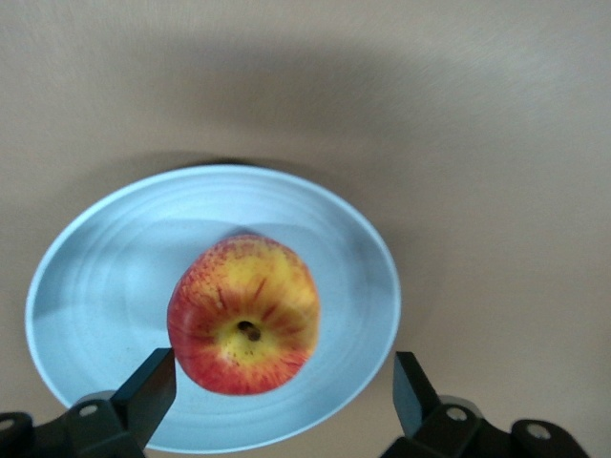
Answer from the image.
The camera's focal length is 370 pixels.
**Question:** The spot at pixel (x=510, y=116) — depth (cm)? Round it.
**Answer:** 21cm

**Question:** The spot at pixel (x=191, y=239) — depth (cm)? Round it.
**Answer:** 20cm

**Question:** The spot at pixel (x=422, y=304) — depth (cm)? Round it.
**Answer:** 26cm

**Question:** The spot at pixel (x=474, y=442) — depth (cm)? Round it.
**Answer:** 10cm

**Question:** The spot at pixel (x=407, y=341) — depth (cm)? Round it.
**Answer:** 27cm

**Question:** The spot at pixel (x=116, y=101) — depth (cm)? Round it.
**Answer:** 17cm

